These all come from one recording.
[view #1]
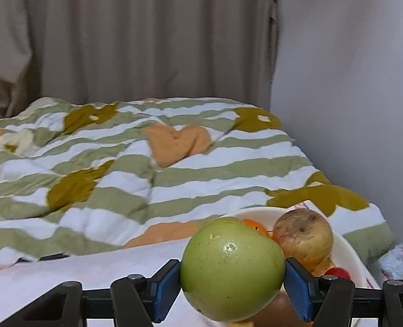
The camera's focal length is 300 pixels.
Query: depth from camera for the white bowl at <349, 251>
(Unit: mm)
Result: The image puts the white bowl at <349, 251> at a depth of 310mm.
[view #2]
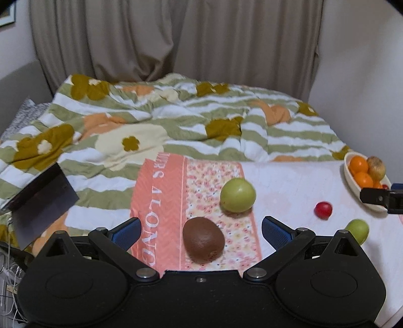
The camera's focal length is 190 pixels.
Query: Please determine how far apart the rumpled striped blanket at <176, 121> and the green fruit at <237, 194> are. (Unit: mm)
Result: The 3D distance between the rumpled striped blanket at <176, 121> and the green fruit at <237, 194> comes to 604mm.
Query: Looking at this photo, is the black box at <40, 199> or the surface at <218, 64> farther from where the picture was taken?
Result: Between the black box at <40, 199> and the surface at <218, 64>, the one lying at greater depth is the surface at <218, 64>.
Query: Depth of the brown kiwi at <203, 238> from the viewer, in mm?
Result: In this image, the depth of the brown kiwi at <203, 238> is roughly 220mm.
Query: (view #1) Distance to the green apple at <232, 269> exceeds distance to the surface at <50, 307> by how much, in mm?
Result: Along the optical axis, the green apple at <232, 269> is offset behind the surface at <50, 307> by 35mm.
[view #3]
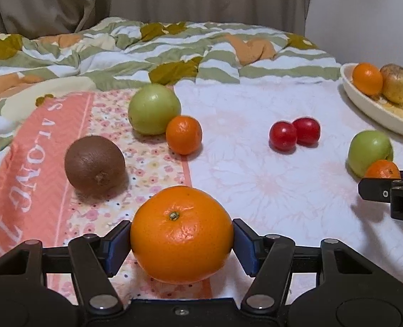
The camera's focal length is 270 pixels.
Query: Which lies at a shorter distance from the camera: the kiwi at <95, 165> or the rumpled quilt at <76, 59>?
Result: Looking at the kiwi at <95, 165> and the rumpled quilt at <76, 59>, the camera sits closer to the kiwi.
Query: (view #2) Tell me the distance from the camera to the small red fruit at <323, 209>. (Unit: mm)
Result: The z-distance from the camera to the small red fruit at <323, 209> is 278mm.
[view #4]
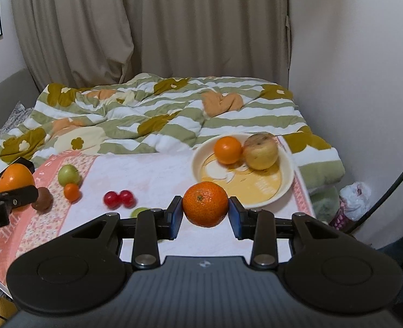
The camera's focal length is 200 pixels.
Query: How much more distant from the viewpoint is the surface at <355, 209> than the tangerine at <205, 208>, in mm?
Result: Along the optical axis, the surface at <355, 209> is offset behind the tangerine at <205, 208> by 459mm.
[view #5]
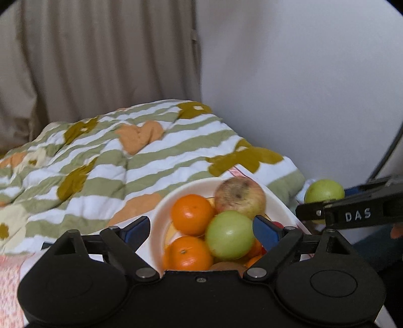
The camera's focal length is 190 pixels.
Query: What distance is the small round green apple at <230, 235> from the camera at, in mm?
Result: The small round green apple at <230, 235> sits 180mm from the camera.
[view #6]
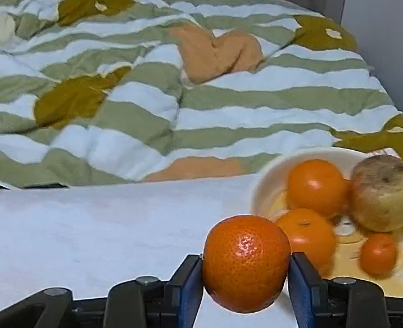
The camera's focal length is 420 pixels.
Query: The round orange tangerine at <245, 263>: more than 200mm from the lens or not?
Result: no
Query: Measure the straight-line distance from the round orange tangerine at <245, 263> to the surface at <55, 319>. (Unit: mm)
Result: Taking depth into account, the round orange tangerine at <245, 263> and the surface at <55, 319> are 65mm apart.
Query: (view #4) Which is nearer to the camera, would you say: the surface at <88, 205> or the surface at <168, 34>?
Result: Between the surface at <88, 205> and the surface at <168, 34>, the one that comes first in depth is the surface at <88, 205>.
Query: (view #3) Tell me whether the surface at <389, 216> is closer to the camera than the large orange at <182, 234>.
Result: no
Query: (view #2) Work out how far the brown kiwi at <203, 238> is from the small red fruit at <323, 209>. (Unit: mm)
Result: The small red fruit at <323, 209> lies at a distance from the brown kiwi at <203, 238> of about 220mm.
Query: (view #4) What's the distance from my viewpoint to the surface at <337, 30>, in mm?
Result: The range from the camera to the surface at <337, 30> is 601mm.
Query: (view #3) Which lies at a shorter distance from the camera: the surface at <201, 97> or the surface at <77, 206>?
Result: The nearer to the camera, of the surface at <201, 97> and the surface at <77, 206>, is the surface at <77, 206>.
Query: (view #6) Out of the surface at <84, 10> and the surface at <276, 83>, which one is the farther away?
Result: Checking the surface at <84, 10> against the surface at <276, 83>, the farther from the camera turns out to be the surface at <84, 10>.
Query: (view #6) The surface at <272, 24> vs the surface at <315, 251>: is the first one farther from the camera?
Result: yes
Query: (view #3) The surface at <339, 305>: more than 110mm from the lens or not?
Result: no
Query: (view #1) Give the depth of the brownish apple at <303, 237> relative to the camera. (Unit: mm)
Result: The brownish apple at <303, 237> sits 292mm from the camera.
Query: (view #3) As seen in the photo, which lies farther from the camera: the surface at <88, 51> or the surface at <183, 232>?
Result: Comparing how far the surface at <88, 51> and the surface at <183, 232> are from the camera, the farther is the surface at <88, 51>.
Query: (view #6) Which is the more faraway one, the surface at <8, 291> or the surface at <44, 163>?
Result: Of the surface at <8, 291> and the surface at <44, 163>, the one sitting further away is the surface at <44, 163>.
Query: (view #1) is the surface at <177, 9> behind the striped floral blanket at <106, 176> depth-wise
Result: yes
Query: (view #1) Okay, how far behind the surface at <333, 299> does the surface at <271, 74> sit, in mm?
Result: The difference in camera distance, the surface at <271, 74> minus the surface at <333, 299>, is 1250mm.
